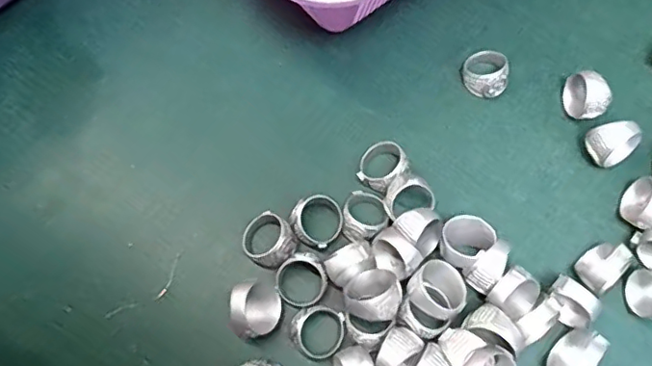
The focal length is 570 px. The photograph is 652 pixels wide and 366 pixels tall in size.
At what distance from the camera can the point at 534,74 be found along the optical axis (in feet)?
1.06

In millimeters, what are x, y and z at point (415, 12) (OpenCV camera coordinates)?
(54, -103, 339)

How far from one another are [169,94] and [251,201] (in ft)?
0.27

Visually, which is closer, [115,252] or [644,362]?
[644,362]

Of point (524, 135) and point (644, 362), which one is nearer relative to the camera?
point (644, 362)

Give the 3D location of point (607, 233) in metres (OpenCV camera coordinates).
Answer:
(0.145, 0.026, 0.287)

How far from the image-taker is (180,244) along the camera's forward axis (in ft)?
0.99

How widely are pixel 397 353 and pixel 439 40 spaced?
0.595ft

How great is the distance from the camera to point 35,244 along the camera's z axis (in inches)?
12.16

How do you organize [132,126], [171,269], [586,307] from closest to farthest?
[586,307], [171,269], [132,126]

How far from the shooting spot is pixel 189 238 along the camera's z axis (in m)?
0.30

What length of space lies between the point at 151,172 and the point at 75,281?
2.61 inches

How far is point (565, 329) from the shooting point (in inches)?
10.64

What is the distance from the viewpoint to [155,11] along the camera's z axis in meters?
0.35

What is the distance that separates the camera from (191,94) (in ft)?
1.10

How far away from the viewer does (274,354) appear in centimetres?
28.4

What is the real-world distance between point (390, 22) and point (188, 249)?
0.568 feet

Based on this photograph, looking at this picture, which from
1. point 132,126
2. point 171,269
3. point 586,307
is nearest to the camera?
point 586,307

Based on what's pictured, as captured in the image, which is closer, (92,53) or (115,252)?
(115,252)

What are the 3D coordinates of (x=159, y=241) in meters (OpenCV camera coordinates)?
(-0.086, 0.030, 0.304)

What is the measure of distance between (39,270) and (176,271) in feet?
0.23

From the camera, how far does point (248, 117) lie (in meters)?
0.33

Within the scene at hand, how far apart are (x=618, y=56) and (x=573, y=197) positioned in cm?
9.4
